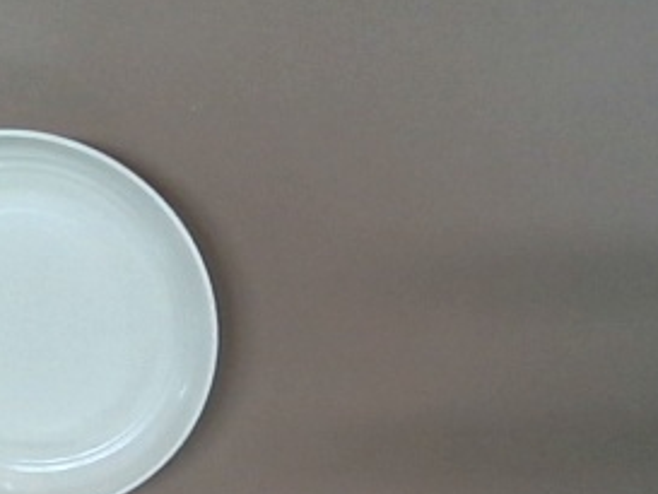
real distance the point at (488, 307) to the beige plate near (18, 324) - 23.9 centimetres.
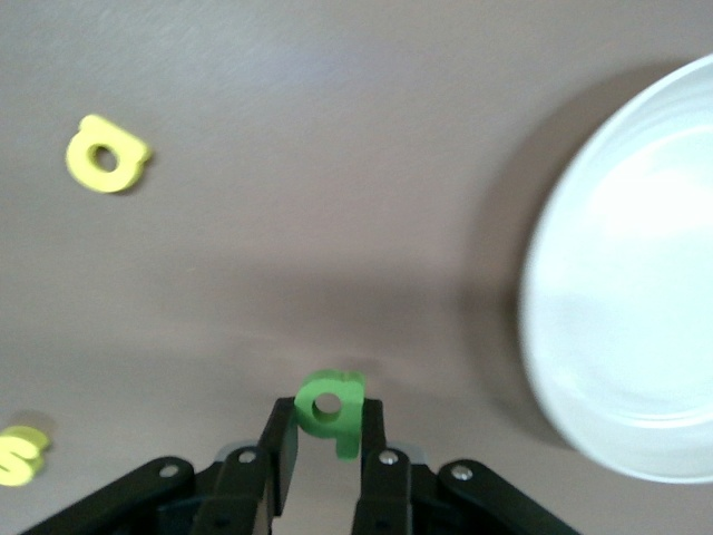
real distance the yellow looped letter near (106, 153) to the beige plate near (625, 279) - 23.5 centimetres.
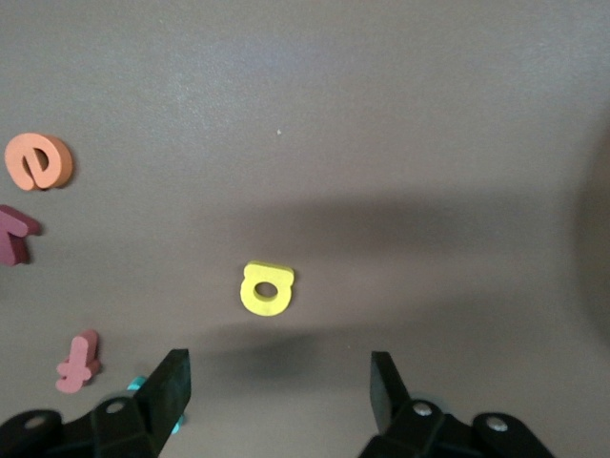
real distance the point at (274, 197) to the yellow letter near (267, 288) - 4.6 centimetres.
